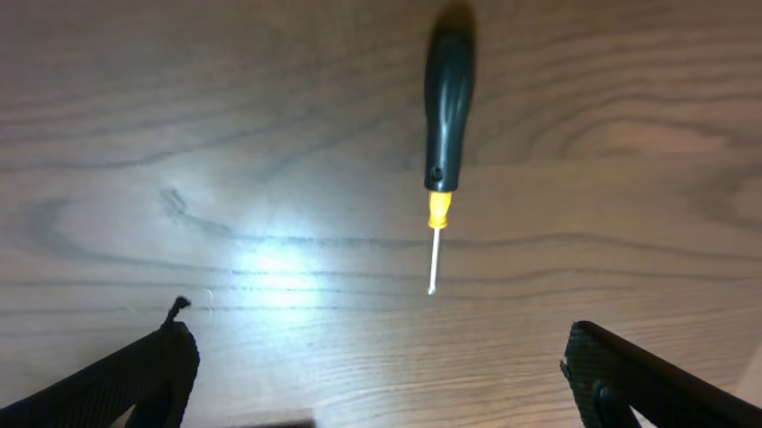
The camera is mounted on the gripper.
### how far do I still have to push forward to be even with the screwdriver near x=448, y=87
10.6 centimeters

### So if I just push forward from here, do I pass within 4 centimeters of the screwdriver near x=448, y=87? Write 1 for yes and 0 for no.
0

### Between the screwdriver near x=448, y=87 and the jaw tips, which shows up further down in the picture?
the jaw tips

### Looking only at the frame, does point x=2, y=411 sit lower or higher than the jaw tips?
lower

